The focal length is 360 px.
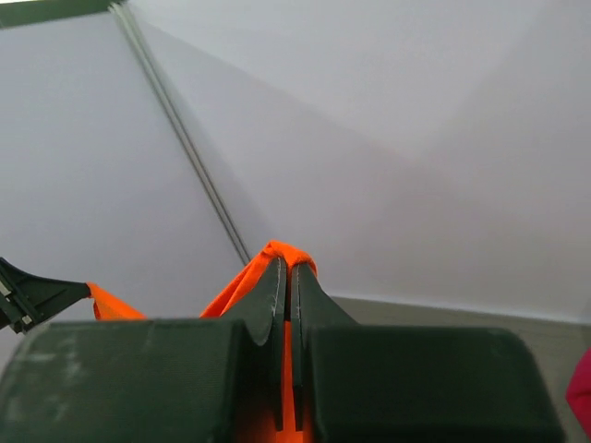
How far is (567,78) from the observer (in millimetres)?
541

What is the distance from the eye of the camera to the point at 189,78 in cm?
94.4

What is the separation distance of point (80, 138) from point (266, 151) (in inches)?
17.43

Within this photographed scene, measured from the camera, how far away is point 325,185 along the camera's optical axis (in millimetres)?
899

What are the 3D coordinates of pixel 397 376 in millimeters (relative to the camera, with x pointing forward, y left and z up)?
(31, -9, -13)

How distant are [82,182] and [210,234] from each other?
0.39 m

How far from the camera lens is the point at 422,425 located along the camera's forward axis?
0.03 metres

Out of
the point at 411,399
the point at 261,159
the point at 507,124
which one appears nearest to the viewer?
the point at 411,399

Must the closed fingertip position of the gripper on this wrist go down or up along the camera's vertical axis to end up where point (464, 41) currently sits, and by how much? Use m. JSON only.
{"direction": "up", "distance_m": 0.313}

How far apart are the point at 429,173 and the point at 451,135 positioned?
90 mm

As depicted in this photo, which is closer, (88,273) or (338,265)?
(88,273)

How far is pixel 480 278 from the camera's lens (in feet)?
2.63

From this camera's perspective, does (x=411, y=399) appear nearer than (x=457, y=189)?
Yes

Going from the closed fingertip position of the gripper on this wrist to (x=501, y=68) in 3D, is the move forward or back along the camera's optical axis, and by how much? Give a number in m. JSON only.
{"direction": "forward", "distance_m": 0.429}

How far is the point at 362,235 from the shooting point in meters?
0.92

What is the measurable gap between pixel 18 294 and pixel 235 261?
0.78 metres

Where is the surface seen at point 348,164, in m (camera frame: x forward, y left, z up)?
(0.829, -0.118, 0.129)

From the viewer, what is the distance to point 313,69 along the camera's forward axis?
75.3 centimetres

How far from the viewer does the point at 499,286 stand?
78.7cm

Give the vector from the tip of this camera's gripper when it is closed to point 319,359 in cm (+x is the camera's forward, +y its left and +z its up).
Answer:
(-11.5, -0.5, 0.5)

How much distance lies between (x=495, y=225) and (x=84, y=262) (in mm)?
912

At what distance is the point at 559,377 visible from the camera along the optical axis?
0.65m

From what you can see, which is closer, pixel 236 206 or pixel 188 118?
pixel 188 118

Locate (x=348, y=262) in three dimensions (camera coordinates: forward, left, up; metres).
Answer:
(0.997, -0.142, -0.114)

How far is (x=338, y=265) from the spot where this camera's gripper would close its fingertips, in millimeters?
892

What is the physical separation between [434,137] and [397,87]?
0.12 metres

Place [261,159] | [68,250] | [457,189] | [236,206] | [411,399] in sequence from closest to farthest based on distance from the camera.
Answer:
[411,399] → [457,189] → [68,250] → [261,159] → [236,206]
